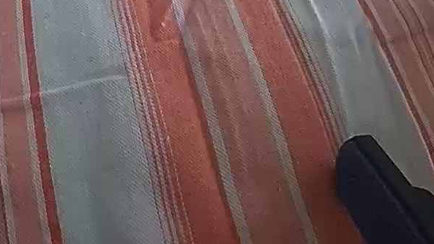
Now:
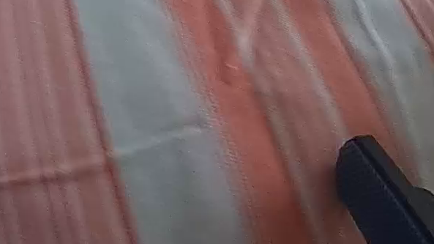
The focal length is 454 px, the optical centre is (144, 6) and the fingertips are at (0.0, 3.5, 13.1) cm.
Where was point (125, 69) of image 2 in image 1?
[62, 19]
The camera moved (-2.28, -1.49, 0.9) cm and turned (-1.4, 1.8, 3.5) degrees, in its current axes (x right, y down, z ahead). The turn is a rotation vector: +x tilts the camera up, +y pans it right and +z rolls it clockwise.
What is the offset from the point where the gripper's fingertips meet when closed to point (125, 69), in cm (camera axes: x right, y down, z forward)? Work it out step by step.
In image 1: (62, 19)
Lens distortion: small
With the camera's turn undone = (62, 19) rotated by (1.4, -1.8, -3.5) degrees = (48, 13)
Parallax in x = 48 - 125 = -77 px
Pixels from centre = 48 - 144 = -96 px
Depth = (focal length * move right - pixels from centre * move ahead) / parallax = (454 * (-2.28) - (-96) * 0.9) / (-77) = (-1035.12 - (-86.4)) / (-77) = -948.72 / (-77) = 12.3 cm
Right of the camera = (x - centre x) * depth / focal length = (125 - 144) * 12.3 / 454 = -0.5 cm
Down from the camera = (y - centre y) * depth / focal length = (69 - 6) * 12.3 / 454 = 1.7 cm
From the fingertips = (right, down, depth) - fingertips = (-0.5, 1.7, 12.3) - (0.0, 3.5, 13.1) = (-0.5, -1.8, -0.8) cm
Between the fingers? no
